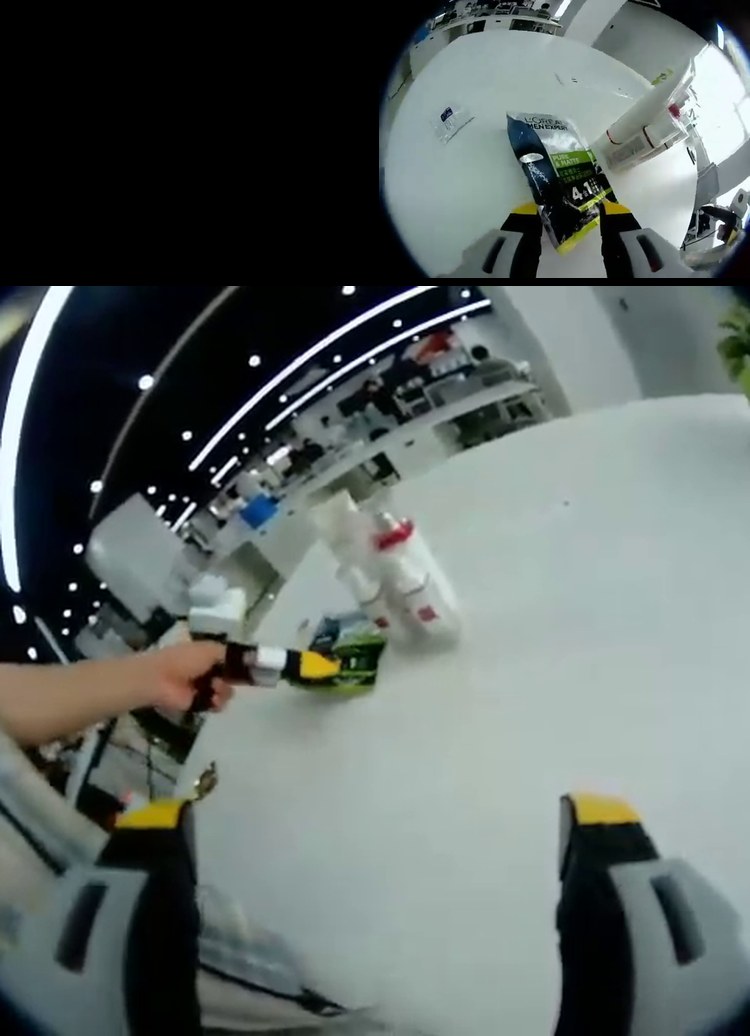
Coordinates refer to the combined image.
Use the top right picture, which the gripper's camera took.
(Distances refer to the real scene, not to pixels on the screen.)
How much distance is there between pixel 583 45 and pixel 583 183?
2.770 feet

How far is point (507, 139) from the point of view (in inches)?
5.51

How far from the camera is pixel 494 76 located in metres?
0.179

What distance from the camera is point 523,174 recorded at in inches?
5.13

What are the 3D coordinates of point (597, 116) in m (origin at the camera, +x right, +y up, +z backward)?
(0.054, 0.060, -0.235)

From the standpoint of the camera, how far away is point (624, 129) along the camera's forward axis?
136 mm

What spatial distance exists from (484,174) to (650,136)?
7.48 inches

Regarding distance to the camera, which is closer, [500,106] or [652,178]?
[500,106]

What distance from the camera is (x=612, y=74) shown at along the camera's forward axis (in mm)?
459

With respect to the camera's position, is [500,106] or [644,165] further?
[644,165]

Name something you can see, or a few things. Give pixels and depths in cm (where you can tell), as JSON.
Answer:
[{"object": "white worktop", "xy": [483, 98], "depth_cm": 15.0}, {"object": "dark label", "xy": [447, 114]}, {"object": "clear-wrapped white box", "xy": [640, 144]}, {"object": "red ring", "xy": [674, 110]}]

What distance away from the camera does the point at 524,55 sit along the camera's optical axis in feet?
0.839

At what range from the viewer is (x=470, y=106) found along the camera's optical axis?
0.134 meters

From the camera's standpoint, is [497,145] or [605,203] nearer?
[605,203]

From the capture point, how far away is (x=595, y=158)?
183 mm

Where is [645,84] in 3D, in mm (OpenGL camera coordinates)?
(609, 500, -761)

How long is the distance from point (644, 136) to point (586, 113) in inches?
5.15

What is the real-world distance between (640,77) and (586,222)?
1.224m
